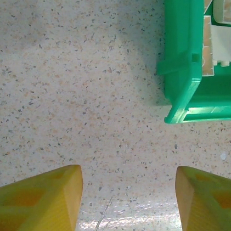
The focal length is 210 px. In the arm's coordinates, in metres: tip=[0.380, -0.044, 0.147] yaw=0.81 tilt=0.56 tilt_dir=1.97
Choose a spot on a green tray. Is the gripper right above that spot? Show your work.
Green tray: pixel (180, 77)
Where the gripper would land: (98, 135)
Gap right in the image ≈ 0.064 m
Gap up in the image ≈ 0.056 m
Image right, in the arm's axes = (cos(yaw), sin(yaw)) = (cos(0.81), sin(0.81)) = (0.689, 0.724)
Image up, in the arm's axes = (-sin(yaw), cos(yaw)) = (-0.724, 0.689)
Move = gap right × image right + gap up × image up = 0.064 × (0.689, 0.724) + 0.056 × (-0.724, 0.689) = (0.004, 0.085) m
New position = tip + move = (0.380, -0.044) + (0.004, 0.085) = (0.384, 0.041) m
Distance to move = √(0.004² + 0.085²) = 0.085 m
Lined up (within 0.02 m)? 0.085 ≥ 0.02, so no
